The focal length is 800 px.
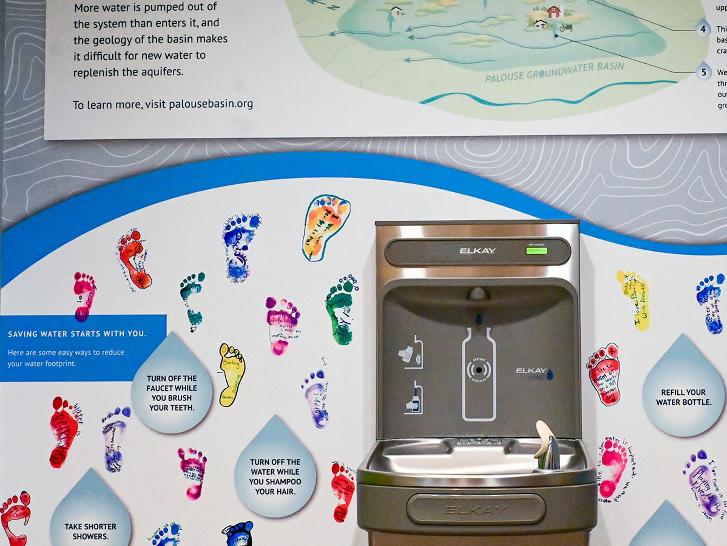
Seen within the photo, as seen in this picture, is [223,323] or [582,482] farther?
[223,323]

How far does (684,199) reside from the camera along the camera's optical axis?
6.70 ft

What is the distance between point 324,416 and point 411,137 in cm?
78

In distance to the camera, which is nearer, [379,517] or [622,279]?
[379,517]

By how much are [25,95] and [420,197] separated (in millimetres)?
1112

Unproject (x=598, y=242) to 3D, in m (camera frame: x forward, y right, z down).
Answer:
(2.08, 0.63, -0.08)

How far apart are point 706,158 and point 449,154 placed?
0.69m

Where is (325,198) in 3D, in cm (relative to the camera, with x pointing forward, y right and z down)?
(220, -9, -20)

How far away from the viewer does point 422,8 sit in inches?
85.7

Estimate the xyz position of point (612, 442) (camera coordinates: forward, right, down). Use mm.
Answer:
(2034, 654, 446)

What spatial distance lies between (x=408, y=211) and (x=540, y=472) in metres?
0.84

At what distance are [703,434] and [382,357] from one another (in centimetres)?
86

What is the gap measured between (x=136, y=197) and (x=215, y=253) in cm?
26

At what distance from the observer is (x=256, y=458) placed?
220 cm

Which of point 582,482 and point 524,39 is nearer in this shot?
point 582,482

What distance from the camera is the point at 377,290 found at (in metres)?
2.03

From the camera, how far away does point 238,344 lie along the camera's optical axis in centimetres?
222

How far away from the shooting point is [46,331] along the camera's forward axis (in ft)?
7.60

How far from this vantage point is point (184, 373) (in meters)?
2.24

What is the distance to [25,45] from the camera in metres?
2.37

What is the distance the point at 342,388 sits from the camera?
7.11 feet
